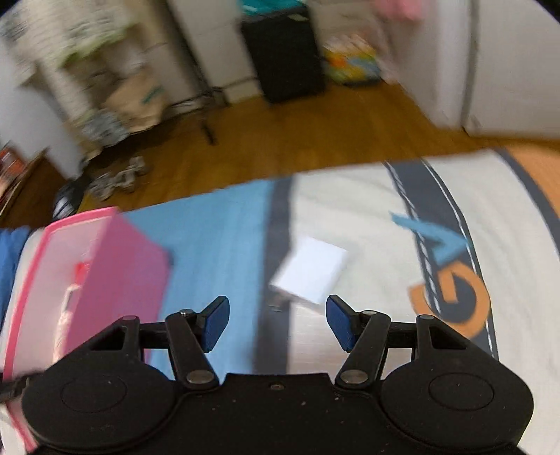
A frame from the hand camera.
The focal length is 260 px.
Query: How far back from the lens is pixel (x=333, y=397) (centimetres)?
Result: I'd estimate 5.2 centimetres.
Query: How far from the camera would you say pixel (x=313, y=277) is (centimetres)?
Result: 22.3 centimetres, roughly.
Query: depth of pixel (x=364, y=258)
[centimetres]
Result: 24.9 centimetres from the camera.
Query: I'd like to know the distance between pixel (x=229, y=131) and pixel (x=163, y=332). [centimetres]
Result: Close to 129.1 centimetres.
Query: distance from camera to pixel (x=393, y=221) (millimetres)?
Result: It's about 261 millimetres away.
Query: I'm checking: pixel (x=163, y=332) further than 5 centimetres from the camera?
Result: yes
